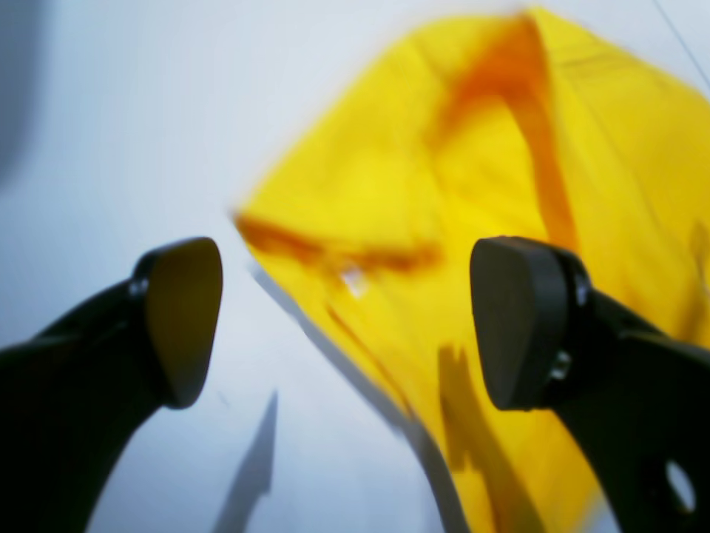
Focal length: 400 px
Am I right that point x=253, y=78 is closer to the camera than point x=126, y=22, or not? Answer yes or no. Answer: Yes.
What is the direct line distance between point x=430, y=271 and point x=132, y=488? Answer: 18.9 cm.
Need depth of point x=430, y=271 from the camera. Answer: 20.3 cm.
Depth-wise, which is further back, point x=132, y=488 or point x=131, y=58? Answer: Point x=131, y=58.
Please report the distance between the lens and point x=75, y=169. Answer: 27.4 cm.
From this vantage point, how far off is point x=24, y=107? Answer: 30.7 cm.
